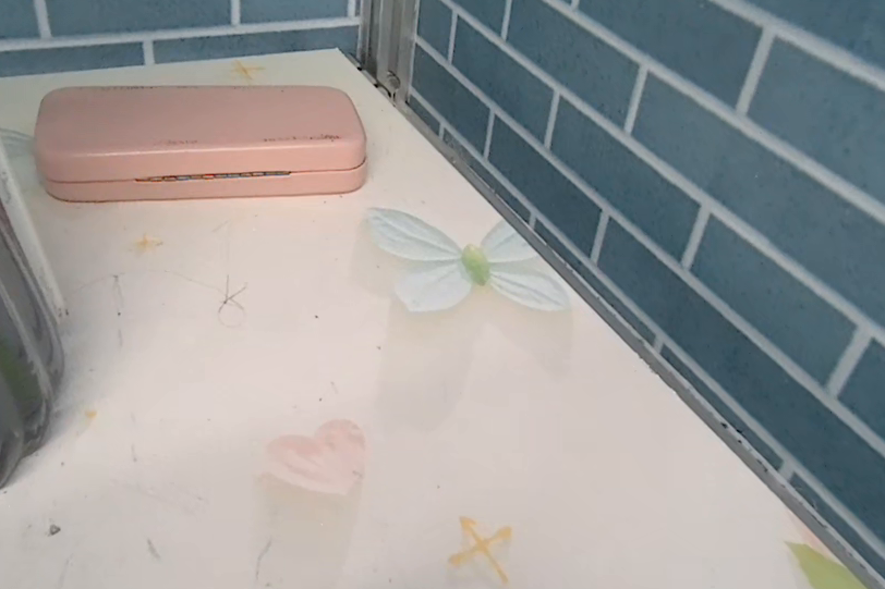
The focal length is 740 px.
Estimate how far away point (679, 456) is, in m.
0.30
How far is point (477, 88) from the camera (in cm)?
52.9
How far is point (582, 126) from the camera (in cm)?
43.8
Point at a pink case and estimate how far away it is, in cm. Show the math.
Location: (157, 140)
Edge pixels: (35, 145), (364, 139)
Size in the image = √((364 − 35)² + (145 − 139)²) = 329 px
True size ≈ 16.5 cm
Distance = focal length × true size / size in the image = 740 × 16.5 / 329 = 37.1 cm
